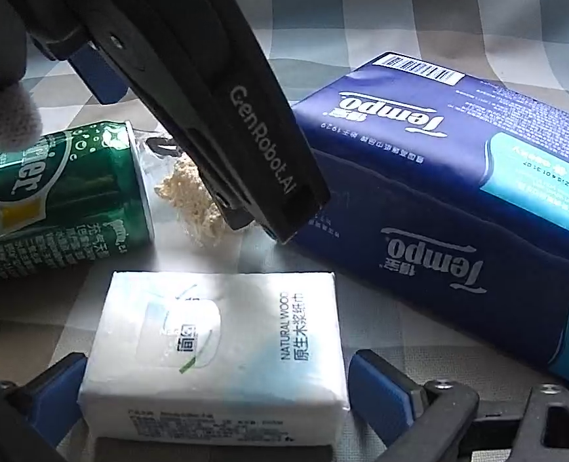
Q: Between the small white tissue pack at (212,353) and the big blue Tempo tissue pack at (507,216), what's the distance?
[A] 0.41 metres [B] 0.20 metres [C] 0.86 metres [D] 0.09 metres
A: [D] 0.09 metres
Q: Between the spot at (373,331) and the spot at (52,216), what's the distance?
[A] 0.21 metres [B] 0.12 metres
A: [B] 0.12 metres
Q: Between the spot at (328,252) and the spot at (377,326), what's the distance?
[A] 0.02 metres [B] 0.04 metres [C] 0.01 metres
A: [B] 0.04 metres
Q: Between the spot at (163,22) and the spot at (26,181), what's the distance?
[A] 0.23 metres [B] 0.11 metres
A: [B] 0.11 metres
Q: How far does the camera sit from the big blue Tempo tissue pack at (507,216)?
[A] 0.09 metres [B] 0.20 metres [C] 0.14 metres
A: [C] 0.14 metres
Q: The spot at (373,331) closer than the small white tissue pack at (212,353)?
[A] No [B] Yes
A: [A] No
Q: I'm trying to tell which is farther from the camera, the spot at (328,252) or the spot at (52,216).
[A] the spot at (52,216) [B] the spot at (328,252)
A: [B] the spot at (328,252)
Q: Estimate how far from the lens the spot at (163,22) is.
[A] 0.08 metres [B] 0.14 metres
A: [A] 0.08 metres
